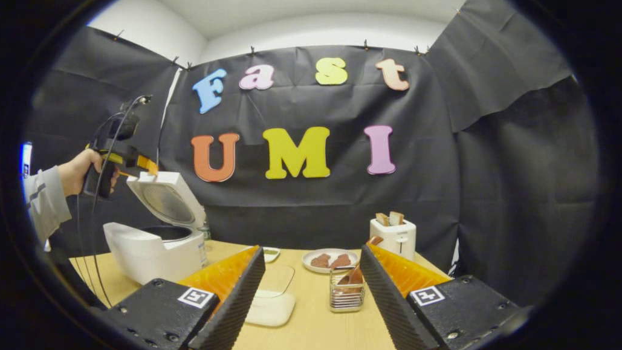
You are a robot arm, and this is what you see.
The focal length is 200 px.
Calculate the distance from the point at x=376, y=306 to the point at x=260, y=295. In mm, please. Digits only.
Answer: 285
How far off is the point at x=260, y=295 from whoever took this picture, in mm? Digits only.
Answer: 389
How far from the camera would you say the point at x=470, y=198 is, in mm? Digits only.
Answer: 762
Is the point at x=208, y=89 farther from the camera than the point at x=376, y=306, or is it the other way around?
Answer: point at x=208, y=89
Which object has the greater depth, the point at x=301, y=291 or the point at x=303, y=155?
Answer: point at x=303, y=155
